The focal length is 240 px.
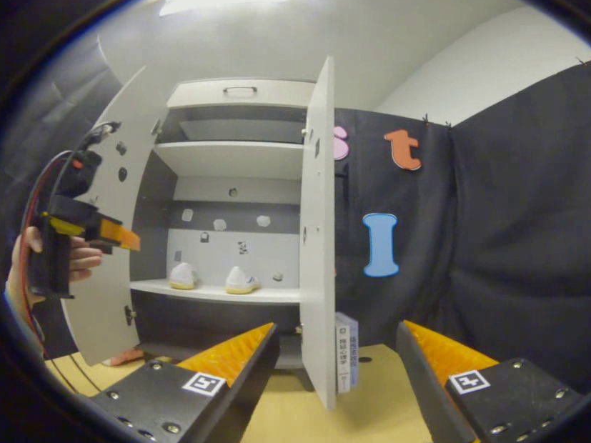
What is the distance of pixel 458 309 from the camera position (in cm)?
89.8

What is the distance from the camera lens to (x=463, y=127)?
1020 millimetres

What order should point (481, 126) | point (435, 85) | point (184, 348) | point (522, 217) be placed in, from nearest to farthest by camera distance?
point (184, 348)
point (522, 217)
point (481, 126)
point (435, 85)

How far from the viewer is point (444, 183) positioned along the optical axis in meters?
1.050

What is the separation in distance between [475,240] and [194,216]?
1300 millimetres

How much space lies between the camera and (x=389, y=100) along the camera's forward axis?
217.4 cm

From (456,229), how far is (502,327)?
659 millimetres

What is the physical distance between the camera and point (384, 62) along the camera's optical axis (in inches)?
67.09

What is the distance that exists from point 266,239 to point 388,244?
1.841ft

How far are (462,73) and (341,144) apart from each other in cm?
136.2

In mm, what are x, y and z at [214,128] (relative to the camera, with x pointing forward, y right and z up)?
(804, -334, 413)

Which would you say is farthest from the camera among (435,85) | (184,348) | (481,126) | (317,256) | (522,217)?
(435,85)

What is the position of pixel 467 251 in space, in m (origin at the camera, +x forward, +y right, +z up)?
(0.928, 0.871, -0.173)

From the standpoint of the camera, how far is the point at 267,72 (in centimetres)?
194.5

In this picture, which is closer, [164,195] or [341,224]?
[164,195]

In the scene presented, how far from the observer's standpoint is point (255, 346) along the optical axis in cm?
10.8

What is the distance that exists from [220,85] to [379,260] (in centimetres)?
107.5

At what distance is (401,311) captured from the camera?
3.077 ft

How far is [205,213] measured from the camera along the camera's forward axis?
864 millimetres

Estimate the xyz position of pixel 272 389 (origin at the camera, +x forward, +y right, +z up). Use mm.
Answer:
(496, -98, -546)

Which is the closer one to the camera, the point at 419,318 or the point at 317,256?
the point at 317,256

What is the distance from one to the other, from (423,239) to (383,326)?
1.738ft
